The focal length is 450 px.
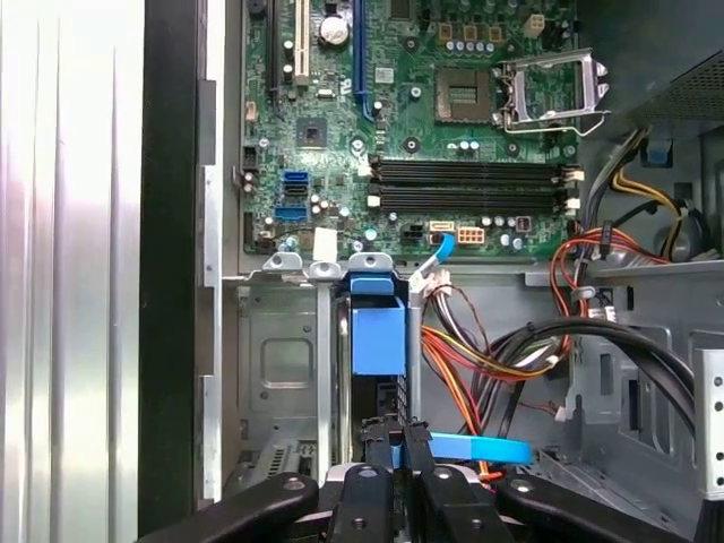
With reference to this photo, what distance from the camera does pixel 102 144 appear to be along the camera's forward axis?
12.86 inches

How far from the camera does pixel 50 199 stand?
1.064 ft

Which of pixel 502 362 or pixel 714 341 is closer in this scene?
pixel 714 341

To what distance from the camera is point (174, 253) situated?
0.516 ft

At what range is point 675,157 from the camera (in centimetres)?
35.1

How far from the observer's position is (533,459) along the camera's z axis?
333 millimetres

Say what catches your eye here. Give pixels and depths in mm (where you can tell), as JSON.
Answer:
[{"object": "flat blue cable", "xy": [481, 449]}, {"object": "disk", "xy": [376, 335], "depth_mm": 178}]

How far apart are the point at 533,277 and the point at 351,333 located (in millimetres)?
205

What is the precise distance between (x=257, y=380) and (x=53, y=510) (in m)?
0.17

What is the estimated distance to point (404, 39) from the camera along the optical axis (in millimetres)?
329

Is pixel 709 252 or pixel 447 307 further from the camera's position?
pixel 709 252

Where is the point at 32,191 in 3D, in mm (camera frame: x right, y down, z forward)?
(-241, -62, 324)

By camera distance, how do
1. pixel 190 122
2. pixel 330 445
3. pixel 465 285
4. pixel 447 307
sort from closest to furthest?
pixel 190 122 < pixel 330 445 < pixel 447 307 < pixel 465 285

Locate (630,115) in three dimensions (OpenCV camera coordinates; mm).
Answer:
(183, -110, 302)

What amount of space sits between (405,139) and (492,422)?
0.720 ft

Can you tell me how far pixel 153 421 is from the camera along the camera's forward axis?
0.15 meters

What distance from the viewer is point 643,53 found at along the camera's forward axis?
0.28 m

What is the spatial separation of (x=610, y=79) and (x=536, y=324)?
18.0cm
